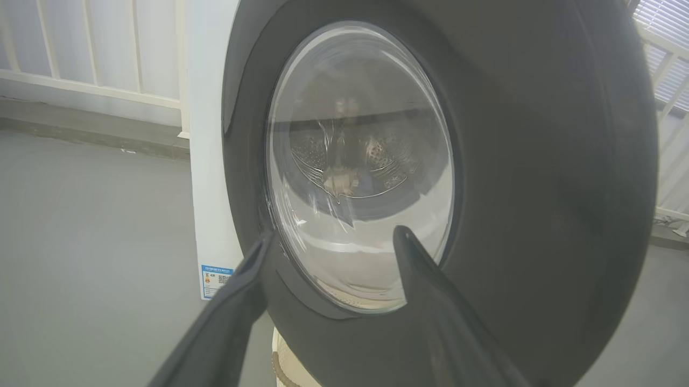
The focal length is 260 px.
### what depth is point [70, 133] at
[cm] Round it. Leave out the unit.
109

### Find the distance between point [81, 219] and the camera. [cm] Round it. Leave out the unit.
78

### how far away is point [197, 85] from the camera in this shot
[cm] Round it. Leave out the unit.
40

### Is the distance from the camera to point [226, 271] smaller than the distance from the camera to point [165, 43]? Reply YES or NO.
YES

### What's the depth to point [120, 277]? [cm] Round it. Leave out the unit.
65

